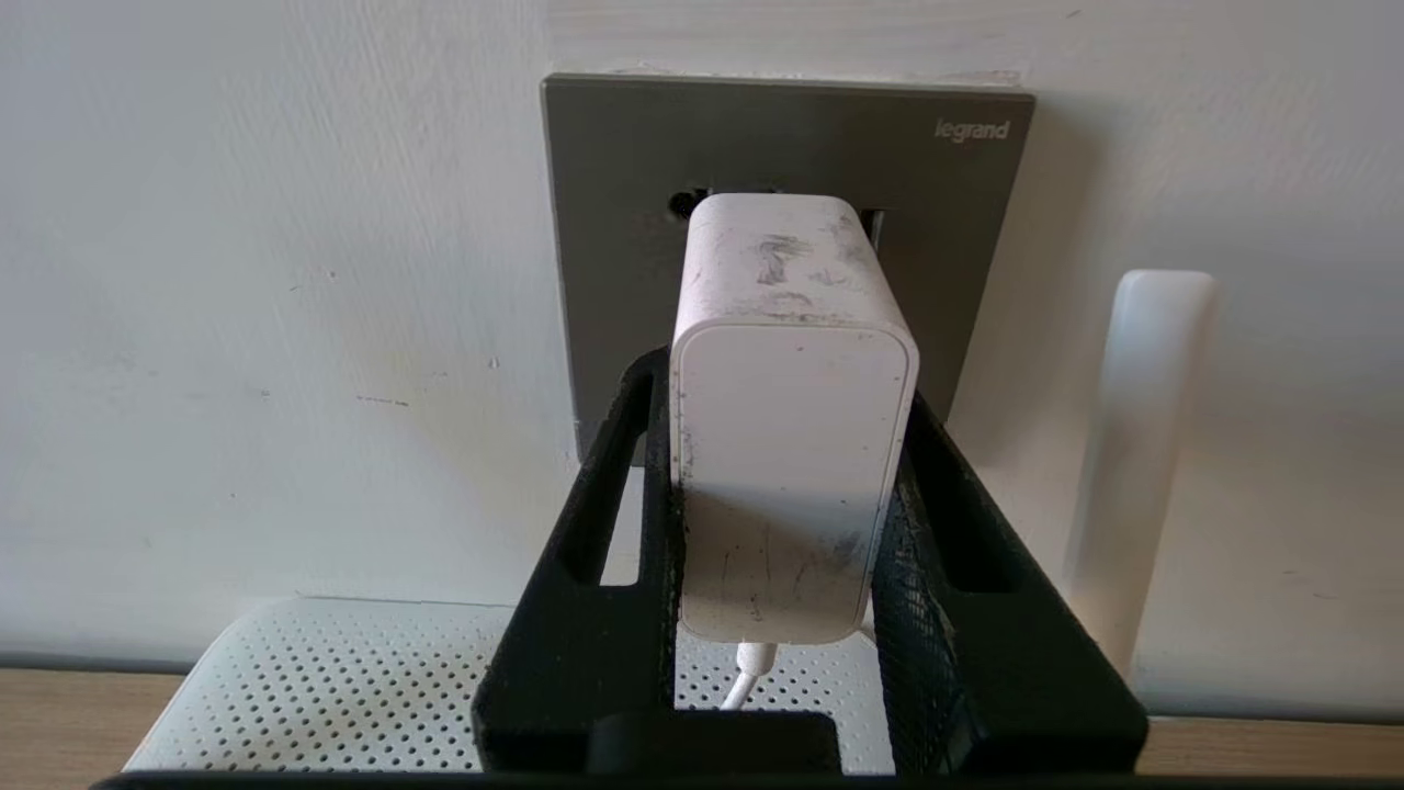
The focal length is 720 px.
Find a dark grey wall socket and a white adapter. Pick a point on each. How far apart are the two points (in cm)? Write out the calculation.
Dark grey wall socket: at (660, 140), depth ≈ 14.0 cm
White adapter: at (792, 382), depth ≈ 9.0 cm
Offset in the image plane ≈ 5.3 cm
Depth offset = 14.0 − 9.0 = 5.0 cm
Straight-line distance = √(offset in the image plane² + depth offset²) = √(5.3² + 5.0²) = 7.3 cm
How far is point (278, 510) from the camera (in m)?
0.214
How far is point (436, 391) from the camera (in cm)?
18.7
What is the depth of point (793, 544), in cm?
10.4
